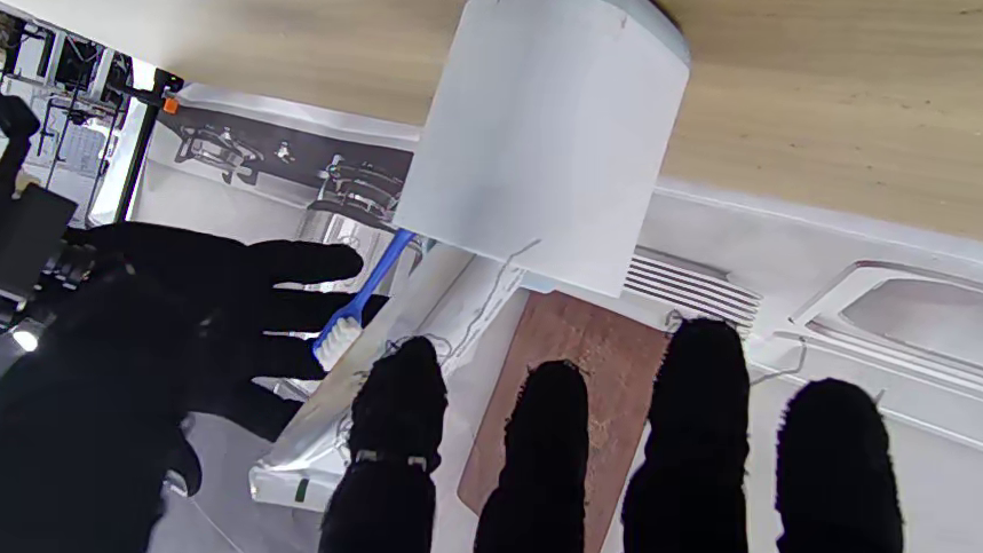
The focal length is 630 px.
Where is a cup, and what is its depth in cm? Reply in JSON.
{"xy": [553, 123], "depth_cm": 22.4}
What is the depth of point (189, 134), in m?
1.055
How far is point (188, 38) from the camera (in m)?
0.645
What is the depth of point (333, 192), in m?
0.847
